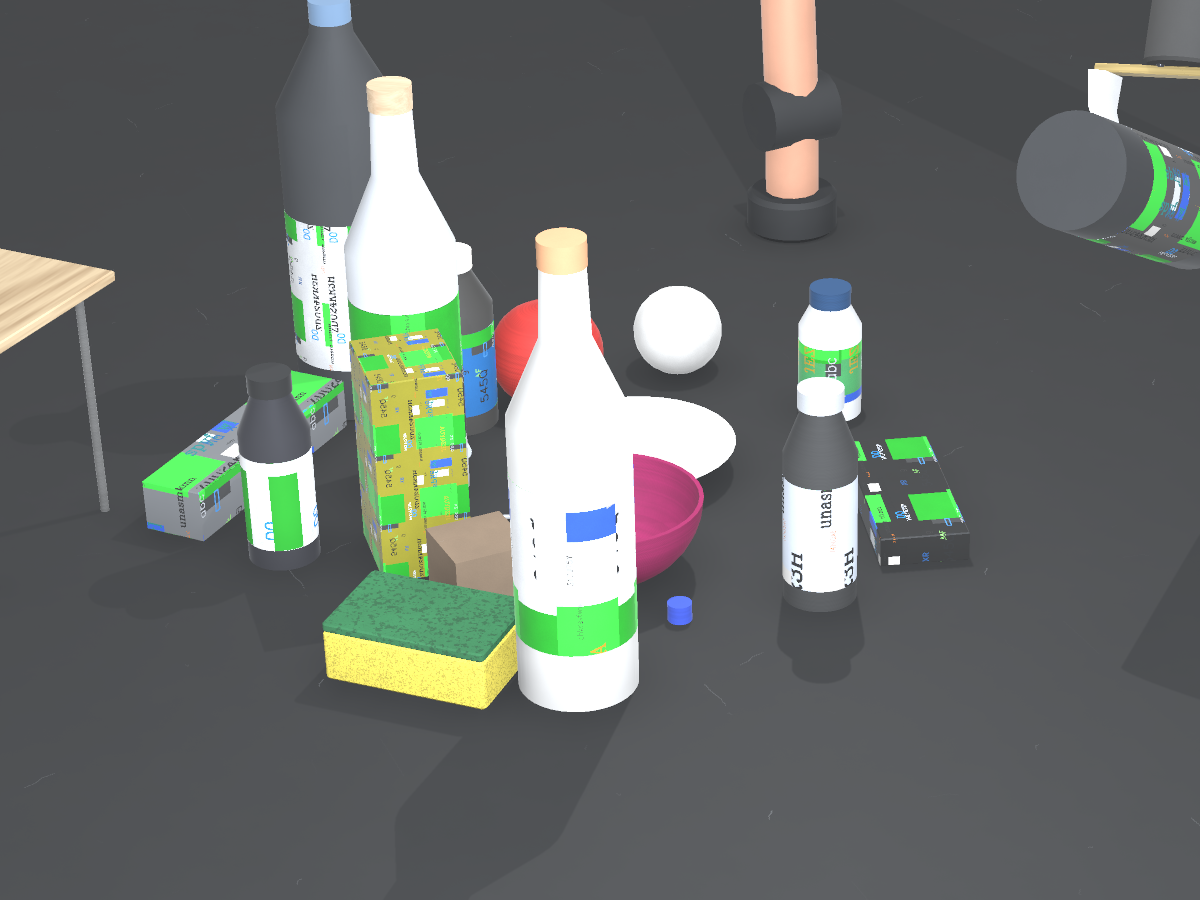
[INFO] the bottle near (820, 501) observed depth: 1.8 m
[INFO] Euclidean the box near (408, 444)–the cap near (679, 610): 0.2 m
